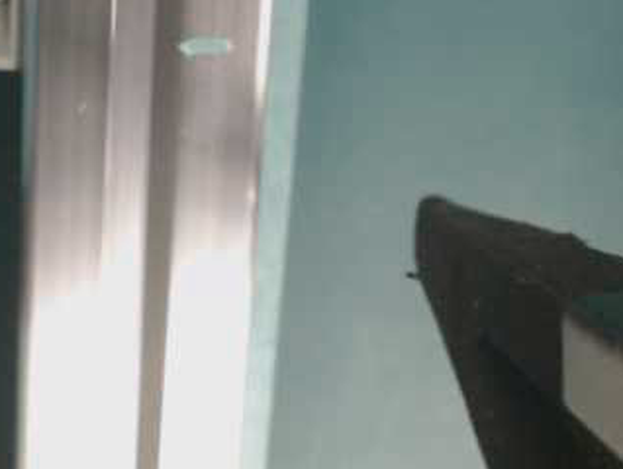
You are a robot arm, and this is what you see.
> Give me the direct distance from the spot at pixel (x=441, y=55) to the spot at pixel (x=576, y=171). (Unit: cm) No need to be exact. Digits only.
3
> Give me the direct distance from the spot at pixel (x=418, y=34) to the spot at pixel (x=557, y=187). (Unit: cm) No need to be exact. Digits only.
3
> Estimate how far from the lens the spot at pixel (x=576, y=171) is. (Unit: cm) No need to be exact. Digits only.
21
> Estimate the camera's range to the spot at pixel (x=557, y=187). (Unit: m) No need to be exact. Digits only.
0.21
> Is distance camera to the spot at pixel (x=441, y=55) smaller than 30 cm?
Yes
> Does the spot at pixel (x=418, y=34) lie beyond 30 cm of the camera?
No
